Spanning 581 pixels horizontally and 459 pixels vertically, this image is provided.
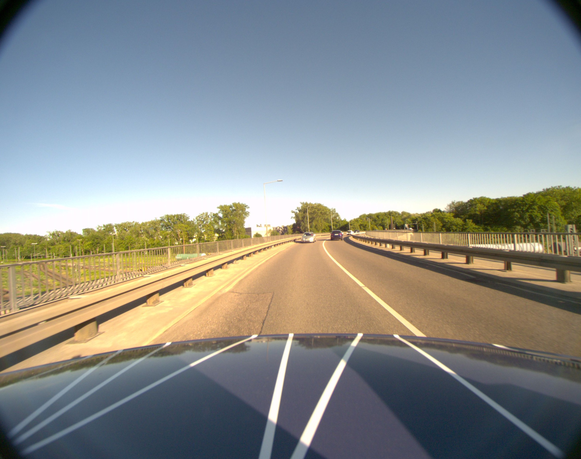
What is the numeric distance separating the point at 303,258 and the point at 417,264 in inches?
228

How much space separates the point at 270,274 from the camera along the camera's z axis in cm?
806

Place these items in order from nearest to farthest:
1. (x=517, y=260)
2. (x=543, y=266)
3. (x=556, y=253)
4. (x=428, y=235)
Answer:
(x=543, y=266) < (x=517, y=260) < (x=556, y=253) < (x=428, y=235)

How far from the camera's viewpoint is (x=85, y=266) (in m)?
5.48

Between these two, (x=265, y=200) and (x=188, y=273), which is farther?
(x=265, y=200)

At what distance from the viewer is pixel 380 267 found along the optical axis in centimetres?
860

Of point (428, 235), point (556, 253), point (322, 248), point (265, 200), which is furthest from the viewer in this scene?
point (265, 200)

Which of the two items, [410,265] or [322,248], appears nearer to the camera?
[410,265]

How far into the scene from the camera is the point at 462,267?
7435 mm

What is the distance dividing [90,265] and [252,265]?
556 cm

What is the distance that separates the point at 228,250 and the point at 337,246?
1059cm

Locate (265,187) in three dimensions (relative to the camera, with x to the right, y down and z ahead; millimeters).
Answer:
(-3699, -6122, 28429)

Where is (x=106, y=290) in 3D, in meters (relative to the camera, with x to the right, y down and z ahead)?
(-5.64, 1.80, 6.22)

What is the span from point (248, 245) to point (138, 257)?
12.8 m

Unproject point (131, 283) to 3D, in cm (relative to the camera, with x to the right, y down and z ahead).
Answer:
(-563, 181, 716)

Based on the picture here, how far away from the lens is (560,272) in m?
4.62

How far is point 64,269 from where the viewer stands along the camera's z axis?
16.5 ft

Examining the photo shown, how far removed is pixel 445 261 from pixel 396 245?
4257 mm

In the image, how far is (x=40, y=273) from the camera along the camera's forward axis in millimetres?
4532

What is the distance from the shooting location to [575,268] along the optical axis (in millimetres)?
4336

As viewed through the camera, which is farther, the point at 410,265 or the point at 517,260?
the point at 410,265

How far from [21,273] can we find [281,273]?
21.3 feet

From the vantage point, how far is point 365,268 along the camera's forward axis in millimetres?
8397
